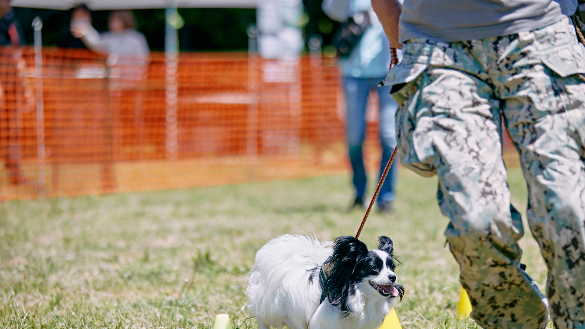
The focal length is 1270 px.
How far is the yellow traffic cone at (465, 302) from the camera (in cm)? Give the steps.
Endpoints: (465, 289), (460, 317)
Real span ≈ 15.2 cm
Span in pixels = √((465 − 460)² + (317 − 289)²) = 28 px
Distance from the camera = focal length × real span / span in pixels = 1270 × 15.2 / 28 = 689.4 cm
